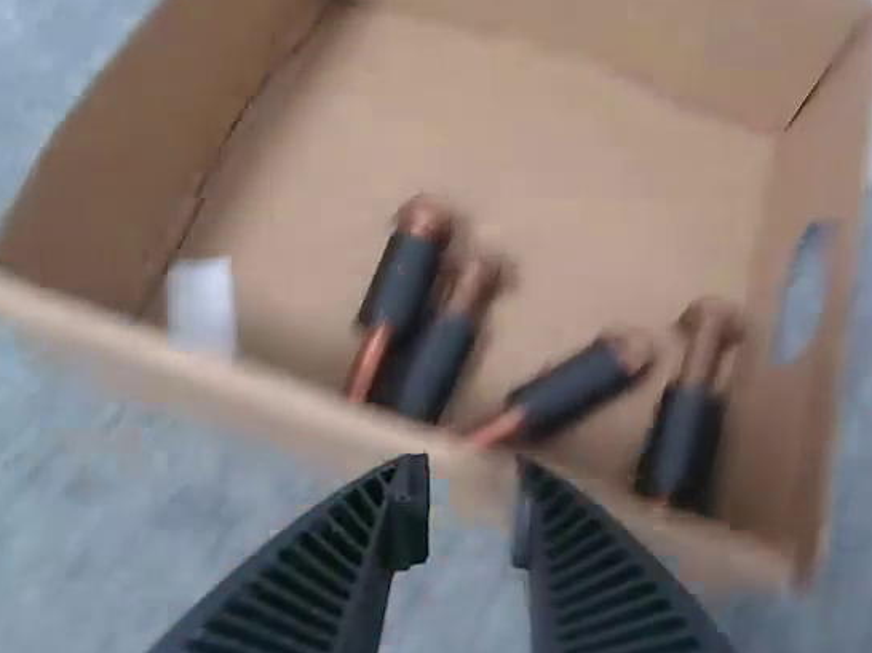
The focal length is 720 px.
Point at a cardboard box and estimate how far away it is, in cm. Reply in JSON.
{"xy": [639, 131], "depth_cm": 26.8}
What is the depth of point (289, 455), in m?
0.207
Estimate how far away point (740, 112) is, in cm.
26.8
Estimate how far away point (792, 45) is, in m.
0.237
